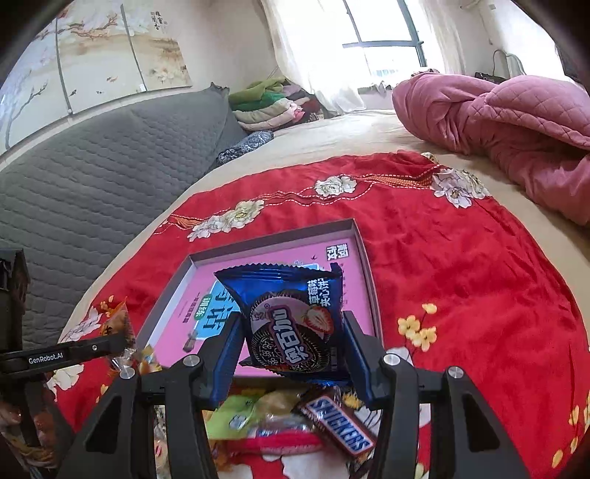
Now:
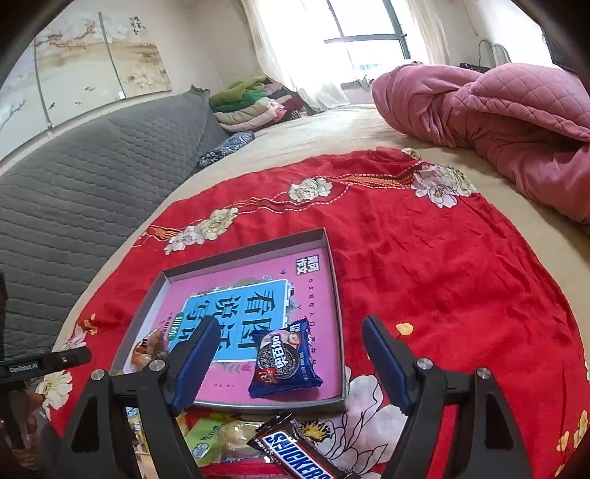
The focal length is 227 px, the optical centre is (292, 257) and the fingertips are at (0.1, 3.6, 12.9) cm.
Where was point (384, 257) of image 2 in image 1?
[408, 246]
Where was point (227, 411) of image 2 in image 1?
[261, 385]
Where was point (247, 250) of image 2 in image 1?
[276, 237]
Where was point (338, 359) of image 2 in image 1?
[372, 332]
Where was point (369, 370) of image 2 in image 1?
[401, 342]
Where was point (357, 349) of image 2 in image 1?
[388, 324]
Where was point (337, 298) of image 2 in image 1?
[368, 280]
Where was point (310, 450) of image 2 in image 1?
[351, 416]
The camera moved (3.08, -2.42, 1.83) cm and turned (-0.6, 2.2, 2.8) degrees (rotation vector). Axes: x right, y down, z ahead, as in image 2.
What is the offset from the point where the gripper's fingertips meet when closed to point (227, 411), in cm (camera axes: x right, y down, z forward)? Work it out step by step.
In image 1: (261, 385)
Lens distortion: too large to triangulate
Depth ~ 16.3 cm
Right of the camera ~ -5.8 cm
Down from the camera ~ 13.7 cm
From the fingertips = (right, down, depth) - fingertips = (-5.8, 13.7, 16.3) - (0.1, 3.6, 12.9) = (-5.9, 10.1, 3.4) cm
Is that point where the fingertips would close? no
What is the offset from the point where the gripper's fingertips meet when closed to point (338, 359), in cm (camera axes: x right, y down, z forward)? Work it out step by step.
In image 1: (372, 332)
Lens distortion: too large to triangulate
Depth ~ 18.5 cm
Right of the camera ~ 4.1 cm
Down from the camera ~ 9.0 cm
From the fingertips = (right, down, depth) - fingertips = (4.1, 9.0, 18.5) - (0.1, 3.6, 12.9) = (4.0, 5.4, 5.6) cm
Is that point where the fingertips would close? no
